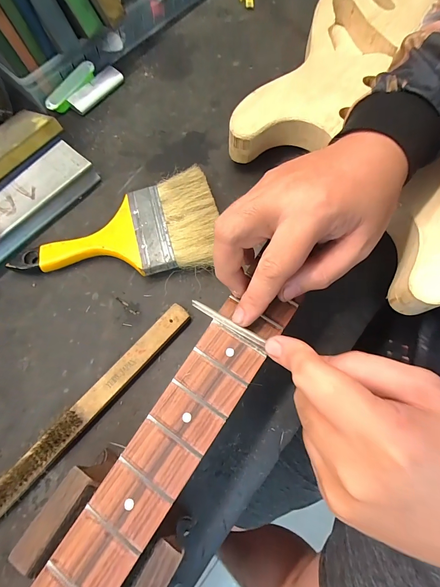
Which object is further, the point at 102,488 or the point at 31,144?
the point at 31,144

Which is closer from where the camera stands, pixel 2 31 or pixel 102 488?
pixel 102 488

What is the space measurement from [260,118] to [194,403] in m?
0.286

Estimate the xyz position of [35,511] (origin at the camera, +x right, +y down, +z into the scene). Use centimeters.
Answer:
(-15.6, 18.4, 23.7)

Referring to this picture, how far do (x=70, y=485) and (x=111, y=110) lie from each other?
0.414m

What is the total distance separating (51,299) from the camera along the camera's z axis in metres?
0.294

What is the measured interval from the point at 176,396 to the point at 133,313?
0.118 metres

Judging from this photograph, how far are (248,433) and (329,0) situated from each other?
1.765 ft

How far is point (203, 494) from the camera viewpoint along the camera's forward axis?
235 mm

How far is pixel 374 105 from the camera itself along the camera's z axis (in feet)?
0.745

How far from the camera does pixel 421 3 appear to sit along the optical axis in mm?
377

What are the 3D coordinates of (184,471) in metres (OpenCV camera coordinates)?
(-0.024, 0.117, 0.184)

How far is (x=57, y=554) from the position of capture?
172mm

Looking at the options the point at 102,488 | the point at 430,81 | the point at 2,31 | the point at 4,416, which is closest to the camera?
the point at 102,488

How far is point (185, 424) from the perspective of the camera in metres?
0.193

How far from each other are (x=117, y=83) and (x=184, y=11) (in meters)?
0.183

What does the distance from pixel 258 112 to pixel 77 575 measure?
40.4 centimetres

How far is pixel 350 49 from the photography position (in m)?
0.364

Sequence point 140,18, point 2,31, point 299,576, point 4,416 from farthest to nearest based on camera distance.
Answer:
1. point 299,576
2. point 140,18
3. point 2,31
4. point 4,416

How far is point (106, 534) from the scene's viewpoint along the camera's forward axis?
0.568 ft

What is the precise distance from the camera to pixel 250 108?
0.299 m

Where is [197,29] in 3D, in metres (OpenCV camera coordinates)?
(-0.034, -0.392, 0.415)
